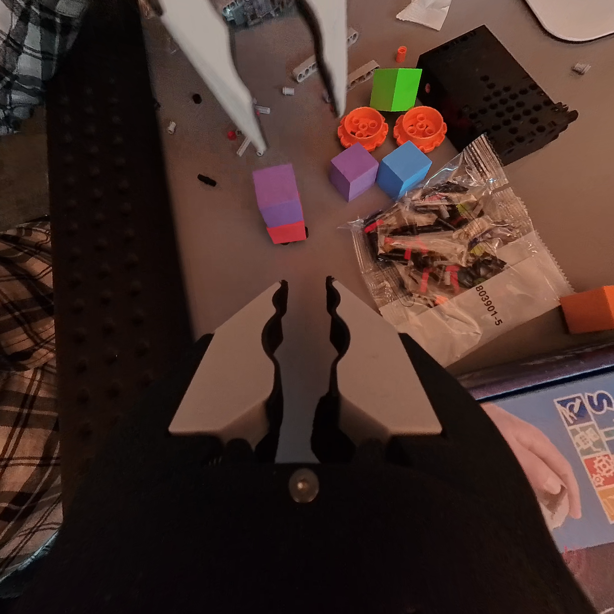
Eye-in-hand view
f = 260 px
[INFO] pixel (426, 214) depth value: 19 cm
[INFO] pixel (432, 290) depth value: 18 cm
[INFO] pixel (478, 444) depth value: 6 cm
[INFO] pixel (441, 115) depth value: 20 cm
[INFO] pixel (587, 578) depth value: 10 cm
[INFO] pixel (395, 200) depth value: 20 cm
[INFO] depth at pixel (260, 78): 24 cm
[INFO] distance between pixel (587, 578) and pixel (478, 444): 11 cm
